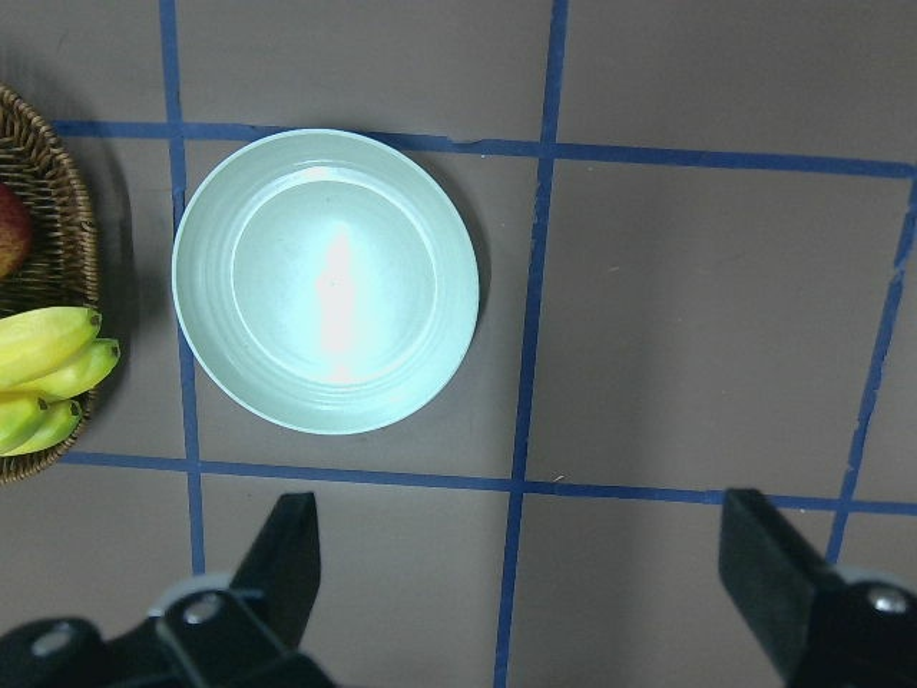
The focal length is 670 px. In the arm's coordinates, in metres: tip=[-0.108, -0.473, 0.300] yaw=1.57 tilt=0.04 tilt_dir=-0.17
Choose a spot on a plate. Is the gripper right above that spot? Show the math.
Plate: at (325, 268)
Going straight down, the gripper lands at: (500, 288)
Gap right in the picture: about -0.116 m
Gap up in the picture: about 0.016 m
Picture right, in the arm's axes = (cos(yaw), sin(yaw)) = (cos(1.57), sin(1.57)) = (0.001, 1.000)
Picture up, in the arm's axes = (-sin(yaw), cos(yaw)) = (-1.000, 0.001)
Move = gap right * picture right + gap up * picture up = -0.116 * (0.001, 1.000) + 0.016 * (-1.000, 0.001) = (-0.016, -0.116) m
Goal = tip + move = (-0.108, -0.473) + (-0.016, -0.116) = (-0.124, -0.589) m
Length of the move = sqrt((-0.016)^2 + (-0.116)^2) = 0.117 m
Lined up (within 0.02 m)? 0.117 >= 0.02, so no
